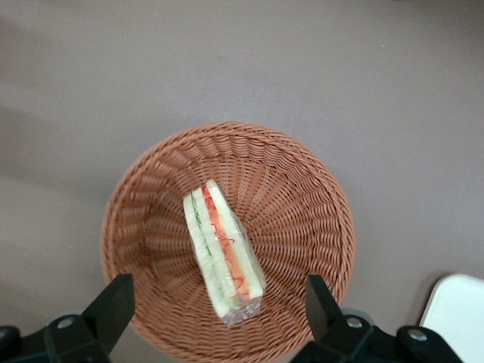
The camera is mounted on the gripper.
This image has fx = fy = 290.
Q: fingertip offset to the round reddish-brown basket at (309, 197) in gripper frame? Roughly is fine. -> 10 centimetres right, 0 centimetres up and 21 centimetres forward
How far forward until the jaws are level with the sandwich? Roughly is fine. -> 12 centimetres
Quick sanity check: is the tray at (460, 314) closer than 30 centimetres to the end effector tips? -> No
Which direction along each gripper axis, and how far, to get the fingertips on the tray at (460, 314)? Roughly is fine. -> 32 centimetres right, 17 centimetres down and 23 centimetres forward
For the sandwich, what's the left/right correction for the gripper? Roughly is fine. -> 1 centimetre left
